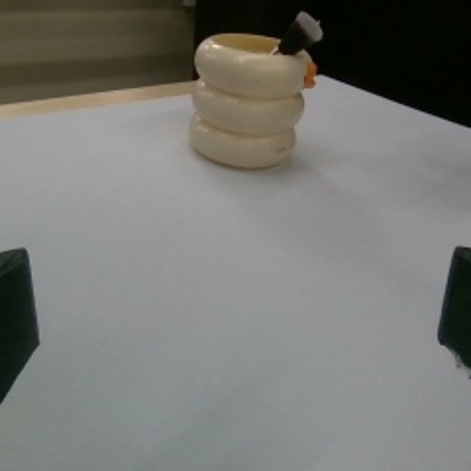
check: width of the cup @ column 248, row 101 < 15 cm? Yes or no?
Yes.
